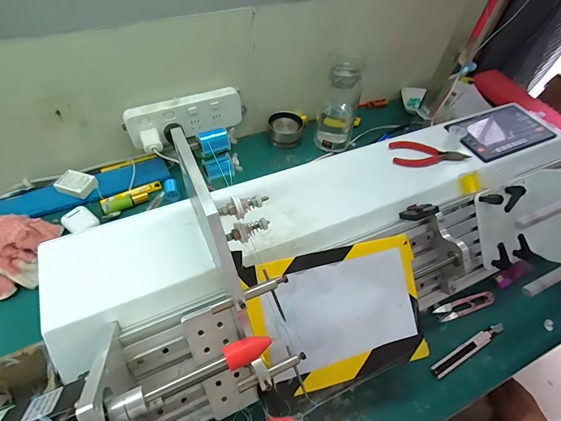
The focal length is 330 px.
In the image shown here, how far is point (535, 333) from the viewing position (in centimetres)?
49.8

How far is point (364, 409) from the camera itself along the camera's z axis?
413 millimetres

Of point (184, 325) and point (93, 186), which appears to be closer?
point (184, 325)

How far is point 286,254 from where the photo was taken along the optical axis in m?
0.407

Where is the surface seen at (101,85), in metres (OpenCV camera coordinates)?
(-0.287, -0.200, 0.528)

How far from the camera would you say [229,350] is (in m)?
0.269

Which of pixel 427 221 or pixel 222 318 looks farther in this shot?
pixel 427 221

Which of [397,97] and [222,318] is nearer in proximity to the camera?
[222,318]

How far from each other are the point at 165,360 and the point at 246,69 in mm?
497

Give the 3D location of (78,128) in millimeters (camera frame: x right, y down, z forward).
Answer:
(-344, -139, 559)

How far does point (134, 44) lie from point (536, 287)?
2.104 feet

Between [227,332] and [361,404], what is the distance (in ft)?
0.693

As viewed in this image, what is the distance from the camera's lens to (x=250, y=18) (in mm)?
548

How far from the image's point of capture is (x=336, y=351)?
36.9 cm

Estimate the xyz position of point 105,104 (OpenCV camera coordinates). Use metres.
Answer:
(-0.292, -0.176, 0.550)

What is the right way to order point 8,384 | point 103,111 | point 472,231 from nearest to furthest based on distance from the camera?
1. point 8,384
2. point 472,231
3. point 103,111

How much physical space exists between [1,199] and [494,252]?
0.812 meters

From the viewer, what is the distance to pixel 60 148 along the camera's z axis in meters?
0.574

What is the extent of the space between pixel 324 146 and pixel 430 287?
1.164 feet

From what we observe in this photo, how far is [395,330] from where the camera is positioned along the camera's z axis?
39.0 cm

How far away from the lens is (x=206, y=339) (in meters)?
0.336

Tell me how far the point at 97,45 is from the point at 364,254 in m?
0.486

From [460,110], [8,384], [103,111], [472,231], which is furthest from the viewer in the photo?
[460,110]
